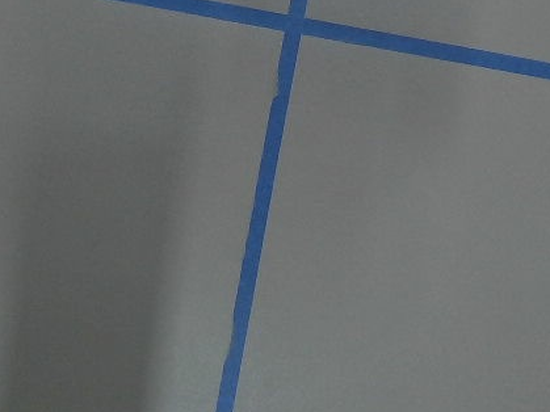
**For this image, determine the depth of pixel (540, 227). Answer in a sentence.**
Measured from the camera, pixel (540, 227) is 0.372 meters away.

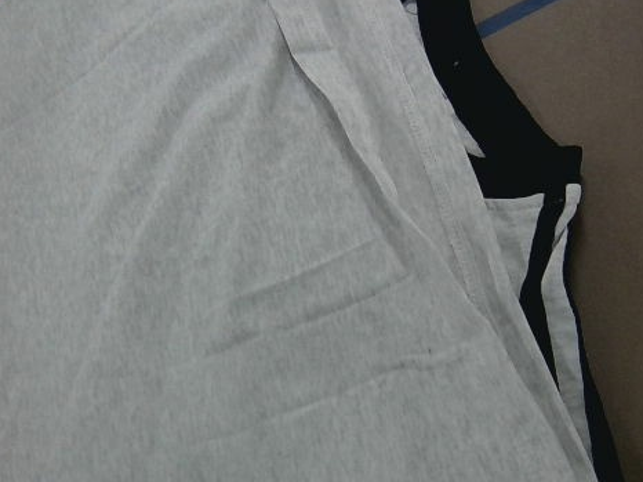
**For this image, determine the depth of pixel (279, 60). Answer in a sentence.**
Measured from the camera, pixel (279, 60) is 0.388 meters away.

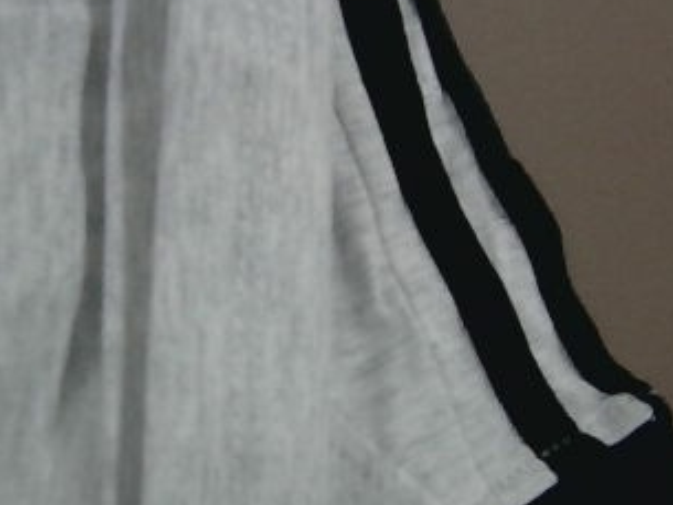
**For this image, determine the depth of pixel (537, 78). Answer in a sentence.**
Measured from the camera, pixel (537, 78) is 0.227 meters away.

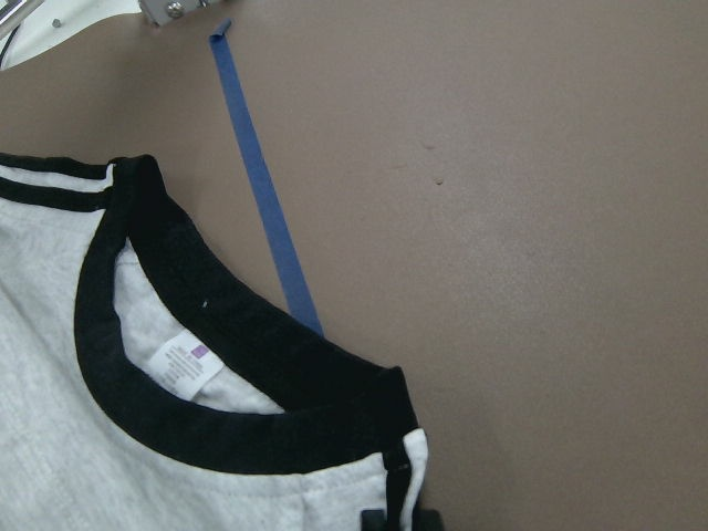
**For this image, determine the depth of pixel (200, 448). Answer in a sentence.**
Measured from the camera, pixel (200, 448) is 0.178 meters away.

